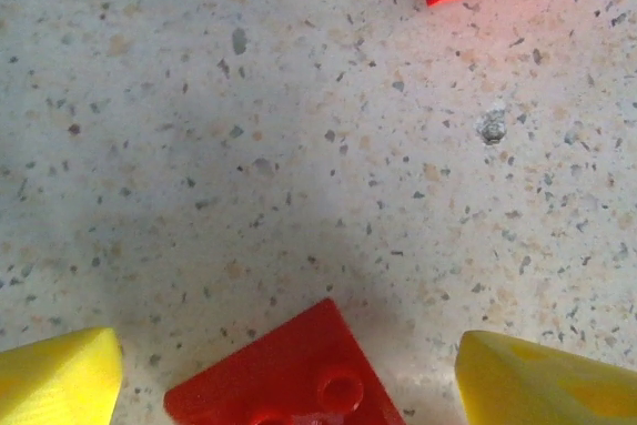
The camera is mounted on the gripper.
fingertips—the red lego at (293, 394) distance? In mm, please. 14 millimeters
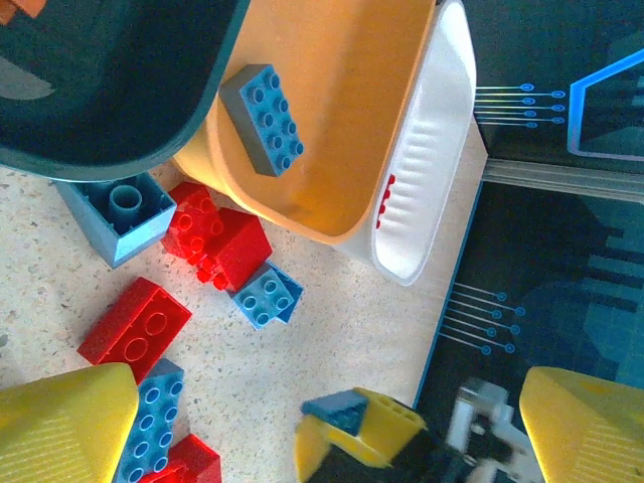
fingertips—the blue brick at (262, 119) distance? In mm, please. 180 millimeters
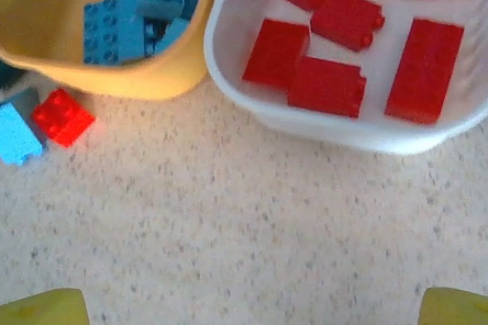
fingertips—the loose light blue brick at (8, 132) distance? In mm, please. 279 millimeters
